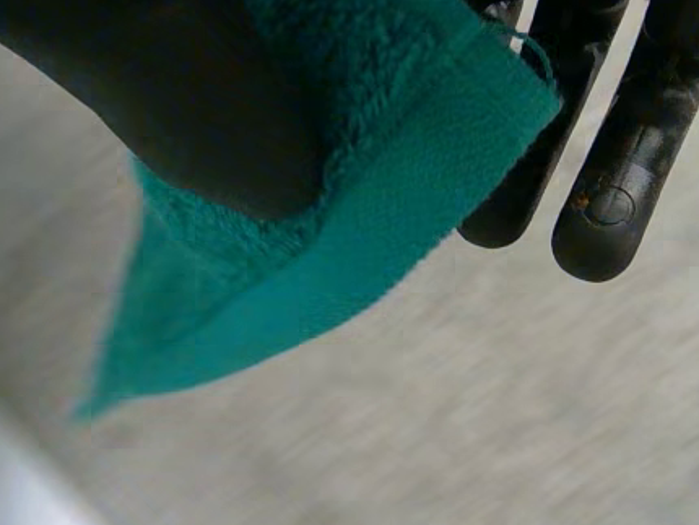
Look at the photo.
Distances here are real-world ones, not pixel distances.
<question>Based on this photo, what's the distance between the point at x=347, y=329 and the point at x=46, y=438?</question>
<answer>roughly 30.4 cm</answer>
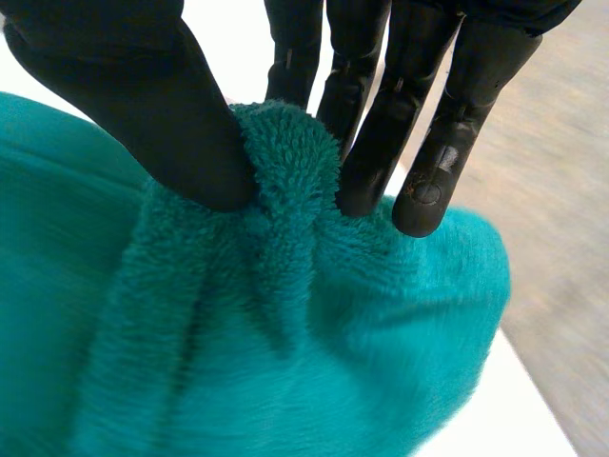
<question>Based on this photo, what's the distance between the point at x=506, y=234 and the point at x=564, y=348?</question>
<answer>roughly 17.9 cm</answer>
